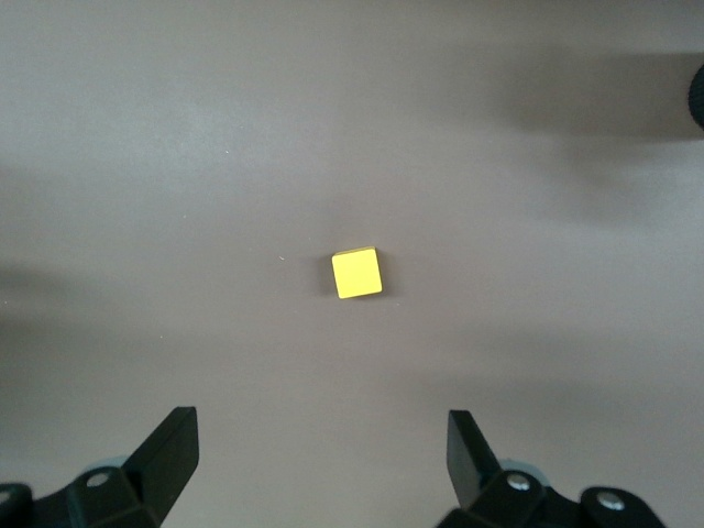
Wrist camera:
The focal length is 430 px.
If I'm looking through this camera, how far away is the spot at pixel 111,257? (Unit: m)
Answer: About 0.537 m
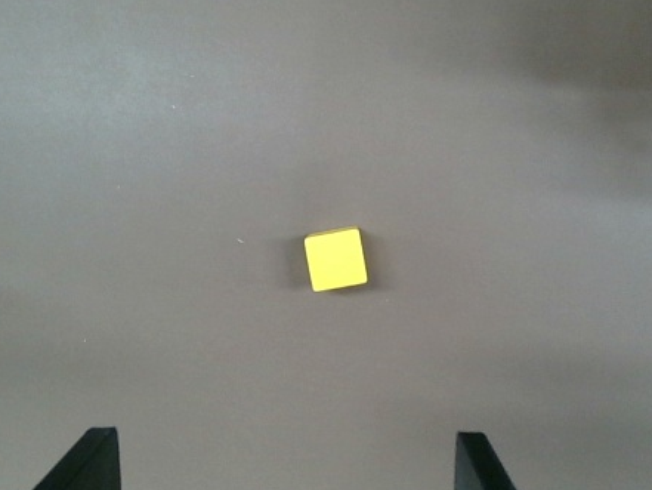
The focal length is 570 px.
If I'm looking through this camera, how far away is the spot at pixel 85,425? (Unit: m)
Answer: About 0.588 m
